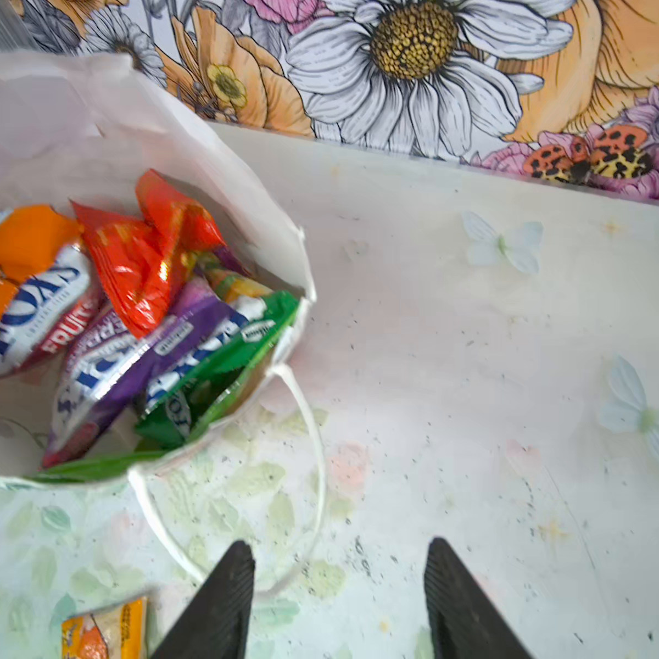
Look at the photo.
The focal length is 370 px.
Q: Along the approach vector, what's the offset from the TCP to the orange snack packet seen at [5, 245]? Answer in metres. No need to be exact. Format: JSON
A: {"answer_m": 0.13}
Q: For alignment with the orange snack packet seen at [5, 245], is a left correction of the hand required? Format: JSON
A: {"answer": true}
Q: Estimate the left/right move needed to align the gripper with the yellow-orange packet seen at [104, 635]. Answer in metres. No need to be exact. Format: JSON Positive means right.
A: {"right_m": -0.19}
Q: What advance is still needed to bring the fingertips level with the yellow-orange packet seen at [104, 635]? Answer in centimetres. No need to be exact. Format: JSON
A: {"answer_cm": 11}
